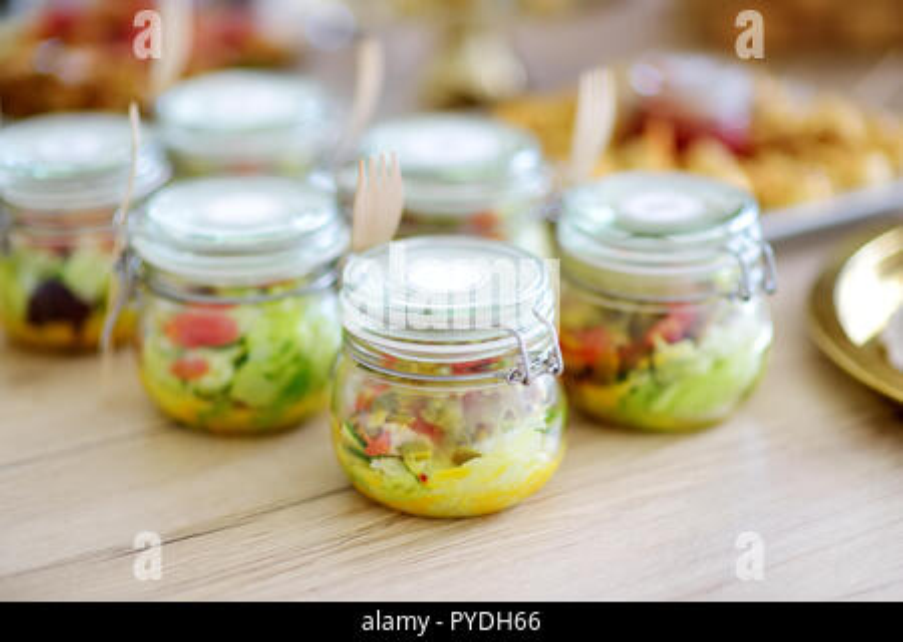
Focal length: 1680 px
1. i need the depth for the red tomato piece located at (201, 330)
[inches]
27.9
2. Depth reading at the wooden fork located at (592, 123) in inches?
30.9
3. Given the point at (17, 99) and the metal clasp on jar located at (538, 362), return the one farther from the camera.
point at (17, 99)
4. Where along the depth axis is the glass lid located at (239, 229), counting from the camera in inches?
27.9
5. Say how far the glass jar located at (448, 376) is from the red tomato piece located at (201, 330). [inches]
4.8
